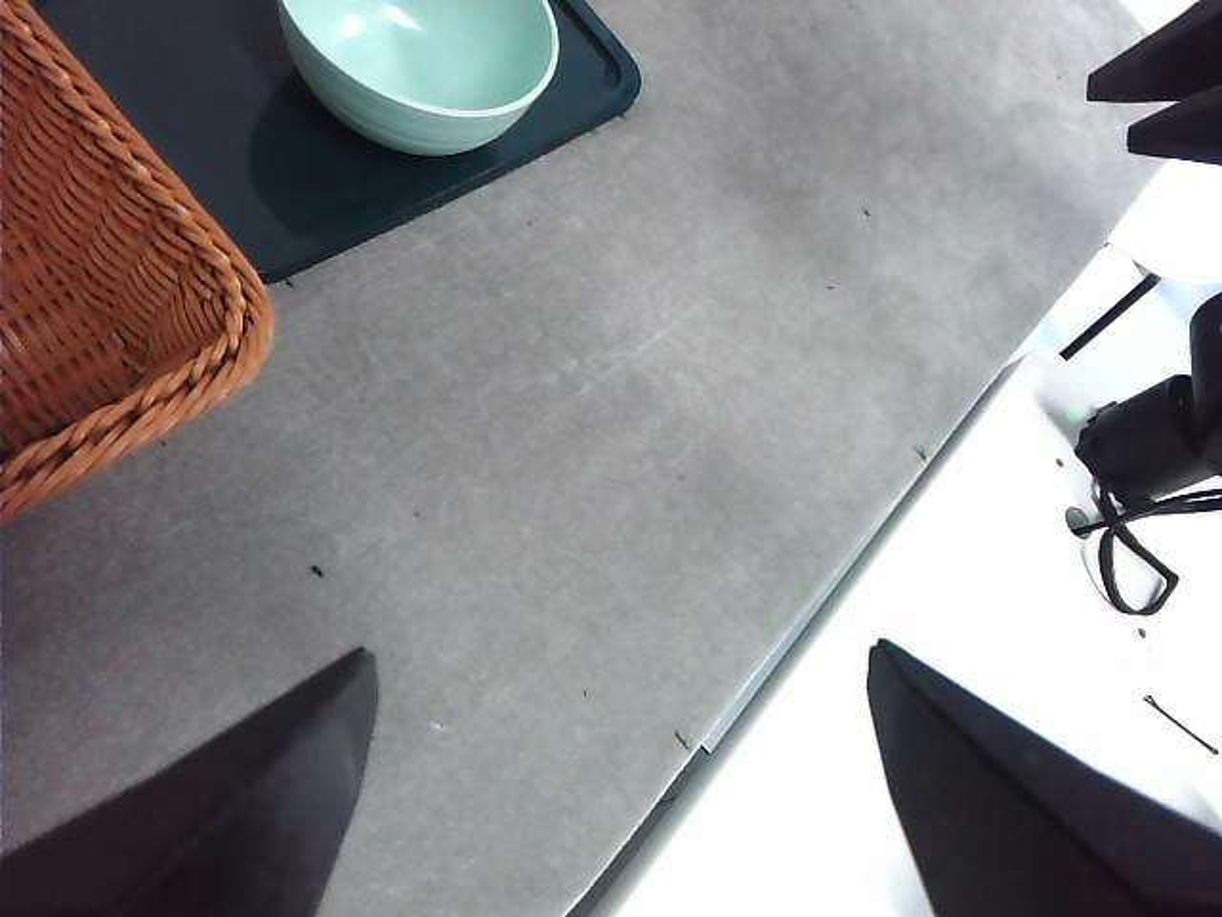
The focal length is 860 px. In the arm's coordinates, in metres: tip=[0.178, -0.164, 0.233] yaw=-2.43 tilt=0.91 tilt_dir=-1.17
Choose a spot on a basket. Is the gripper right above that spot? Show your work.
Basket: pixel (138, 323)
Spot straight below the gripper: (406, 821)
Error right in the picture ≈ -0.116 m
Error up in the picture ≈ 0.155 m
Picture right, in the arm's axes = (cos(yaw), sin(yaw)) = (cos(-2.43), sin(-2.43)) = (-0.757, -0.653)
Picture up, in the arm's axes = (-sin(yaw), cos(yaw)) = (0.653, -0.757)
Move = error right · picture right + error up · picture up = -0.116 · (-0.757, -0.653) + 0.155 · (0.653, -0.757) = (0.189, -0.042) m
Goal = tip + move = (0.178, -0.164) + (0.189, -0.042) = (0.367, -0.206) m
Length of the move = √(0.189² + (-0.042)²) = 0.194 m
Lined up (within 0.02 m)? 0.194 ≥ 0.02, so no
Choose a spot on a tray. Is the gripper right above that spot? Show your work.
Tray: pixel (205, 81)
Spot straight below the gripper: (406, 821)
Error right in the picture ≈ -0.121 m
Error up in the picture ≈ 0.288 m
Picture right, in the arm's axes = (cos(yaw), sin(yaw)) = (cos(-2.43), sin(-2.43)) = (-0.757, -0.653)
Picture up, in the arm's axes = (-sin(yaw), cos(yaw)) = (0.653, -0.757)
Move = error right · picture right + error up · picture up = -0.121 · (-0.757, -0.653) + 0.288 · (0.653, -0.757) = (0.280, -0.139) m
Goal = tip + move = (0.178, -0.164) + (0.280, -0.139) = (0.458, -0.303) m
Length of the move = √(0.280² + (-0.139)²) = 0.313 m
Lined up (within 0.02 m)? 0.313 ≥ 0.02, so no
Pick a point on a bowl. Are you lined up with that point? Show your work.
Bowl: pixel (430, 77)
Spot straight below the gripper: (406, 821)
Error right in the picture ≈ -0.030 m (measured in the arm's xy plane; from this camera angle, the point appears right of the landing spot)
Error up in the picture ≈ 0.333 m
Picture right, in the arm's axes = (cos(yaw), sin(yaw)) = (cos(-2.43), sin(-2.43)) = (-0.757, -0.653)
Picture up, in the arm's axes = (-sin(yaw), cos(yaw)) = (0.653, -0.757)
Move = error right · picture right + error up · picture up = -0.030 · (-0.757, -0.653) + 0.333 · (0.653, -0.757) = (0.240, -0.232) m
Goal = tip + move = (0.178, -0.164) + (0.240, -0.232) = (0.418, -0.396) m
Length of the move = √(0.240² + (-0.232)²) = 0.334 m
Lined up (within 0.02 m)? 0.334 ≥ 0.02, so no
